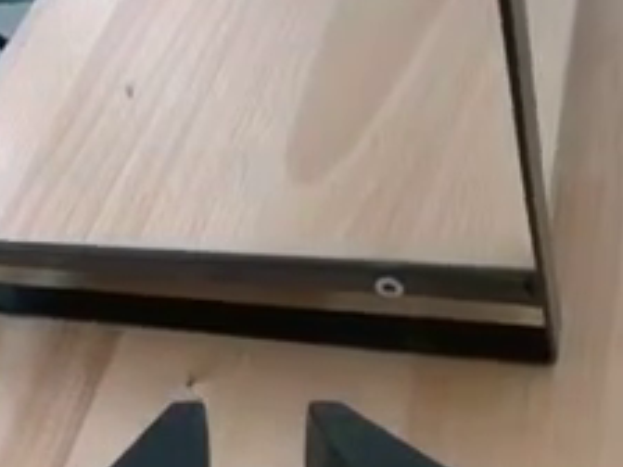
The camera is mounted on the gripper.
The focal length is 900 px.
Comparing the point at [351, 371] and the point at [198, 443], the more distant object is the point at [351, 371].
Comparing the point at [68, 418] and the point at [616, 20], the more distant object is the point at [616, 20].
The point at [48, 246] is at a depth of 25.5 cm.
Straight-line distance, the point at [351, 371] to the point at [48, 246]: 9.4 cm.
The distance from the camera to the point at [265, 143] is 26.0 cm.
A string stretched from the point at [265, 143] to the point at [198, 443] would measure 17.7 cm.
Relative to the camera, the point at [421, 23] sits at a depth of 27.7 cm.
